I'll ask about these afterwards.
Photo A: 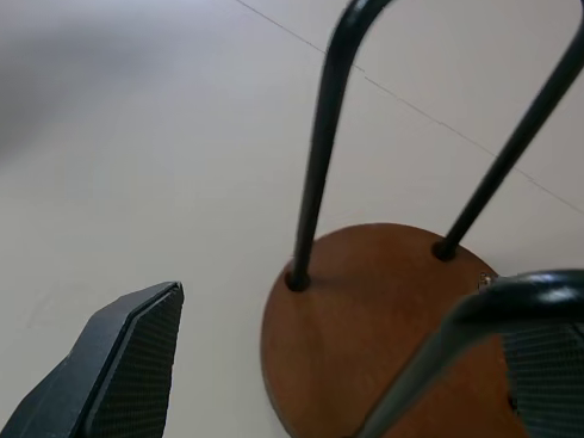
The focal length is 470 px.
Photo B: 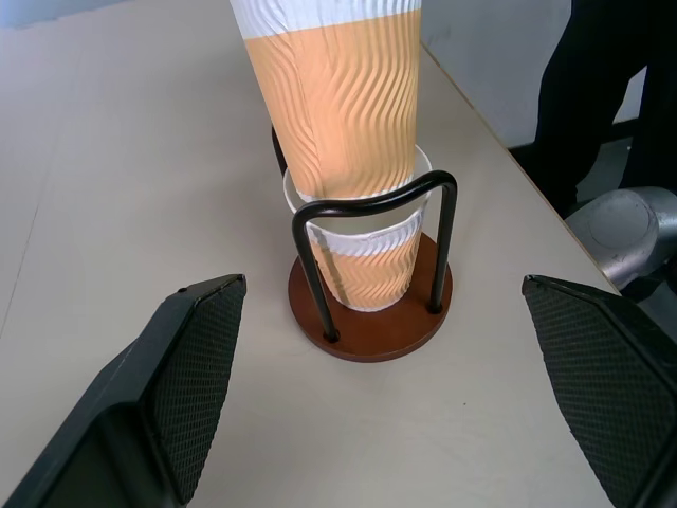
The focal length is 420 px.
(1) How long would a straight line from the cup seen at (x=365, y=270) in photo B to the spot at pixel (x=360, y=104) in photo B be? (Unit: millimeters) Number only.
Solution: 89
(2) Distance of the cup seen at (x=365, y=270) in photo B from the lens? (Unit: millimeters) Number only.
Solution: 207
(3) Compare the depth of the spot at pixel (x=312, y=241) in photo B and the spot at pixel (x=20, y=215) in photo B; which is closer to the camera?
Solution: spot at pixel (x=312, y=241) in photo B
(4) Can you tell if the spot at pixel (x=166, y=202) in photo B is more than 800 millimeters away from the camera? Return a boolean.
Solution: False
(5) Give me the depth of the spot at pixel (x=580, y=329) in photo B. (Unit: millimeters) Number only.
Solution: 81
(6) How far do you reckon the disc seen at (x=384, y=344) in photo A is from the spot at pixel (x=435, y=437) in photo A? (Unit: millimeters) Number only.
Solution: 35
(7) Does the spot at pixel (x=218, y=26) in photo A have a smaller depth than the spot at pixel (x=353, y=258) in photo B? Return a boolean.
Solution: False
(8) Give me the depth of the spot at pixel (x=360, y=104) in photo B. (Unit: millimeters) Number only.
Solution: 141
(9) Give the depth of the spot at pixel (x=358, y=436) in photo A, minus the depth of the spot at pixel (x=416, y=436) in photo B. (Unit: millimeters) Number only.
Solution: -82
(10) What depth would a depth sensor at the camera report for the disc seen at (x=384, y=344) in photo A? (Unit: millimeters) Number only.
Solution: 170
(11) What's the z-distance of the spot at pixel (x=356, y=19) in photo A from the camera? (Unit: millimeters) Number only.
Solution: 91
